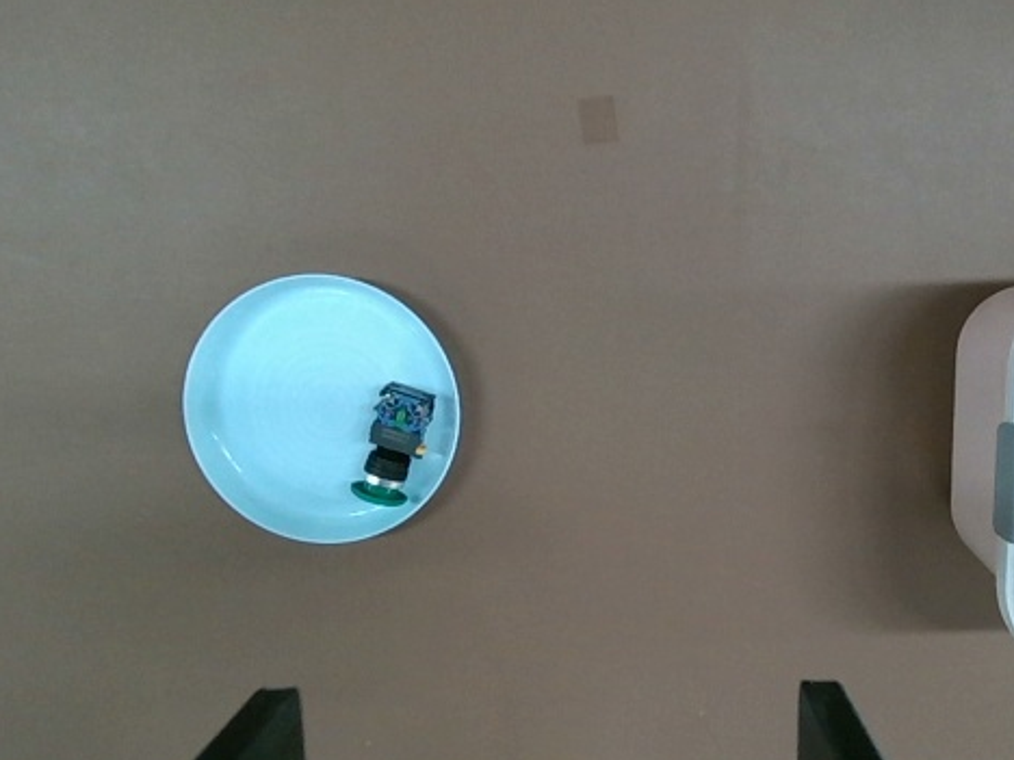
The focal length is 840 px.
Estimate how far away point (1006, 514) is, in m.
0.445
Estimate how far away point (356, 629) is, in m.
0.605
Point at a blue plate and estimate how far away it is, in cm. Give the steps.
Pixel: (291, 367)
Endpoints: (185, 409), (458, 409)
Size in pixels = 458 - 185 = 273 px
Real size: about 18.3 cm
Distance from the camera = focal length * real size / size in pixels = 840 * 18.3 / 273 = 56.3 cm
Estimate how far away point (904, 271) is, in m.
0.575
